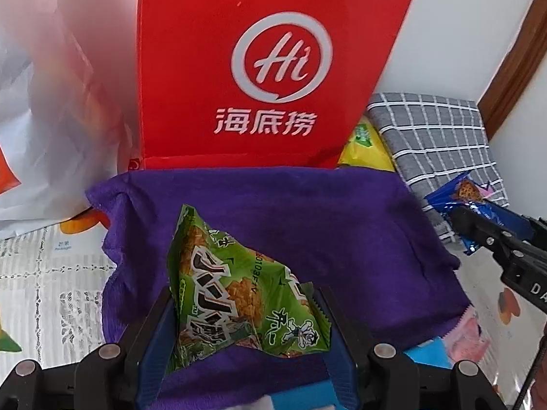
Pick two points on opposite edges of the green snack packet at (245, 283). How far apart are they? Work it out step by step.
Actual size ≈ 4.4 cm
Endpoints: (170, 287), (297, 281)
Apparent size = √((297 - 170)² + (287 - 281)²) = 127 px
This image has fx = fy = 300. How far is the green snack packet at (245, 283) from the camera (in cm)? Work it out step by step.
Distance = focal length · actual size / apparent size = 300 · 4.4 / 127 = 10.4 cm
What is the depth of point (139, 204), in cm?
26.0
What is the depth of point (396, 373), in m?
0.060
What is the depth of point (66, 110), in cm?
18.2
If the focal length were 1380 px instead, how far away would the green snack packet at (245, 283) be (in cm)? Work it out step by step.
Distance = focal length · actual size / apparent size = 1380 · 4.4 / 127 = 47.8 cm
